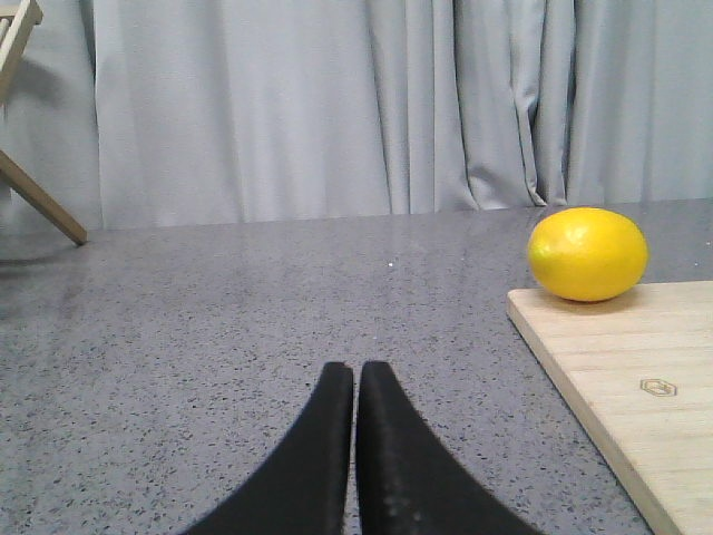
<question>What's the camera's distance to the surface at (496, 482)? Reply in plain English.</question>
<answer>The distance between the lens and the surface at (496, 482) is 24.9 centimeters.</answer>
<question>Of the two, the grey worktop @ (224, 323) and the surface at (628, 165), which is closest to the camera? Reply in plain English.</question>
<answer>Between the surface at (628, 165) and the grey worktop @ (224, 323), the nearer to the camera turns out to be the grey worktop @ (224, 323).</answer>
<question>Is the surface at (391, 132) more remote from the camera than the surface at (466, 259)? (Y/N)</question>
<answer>Y</answer>
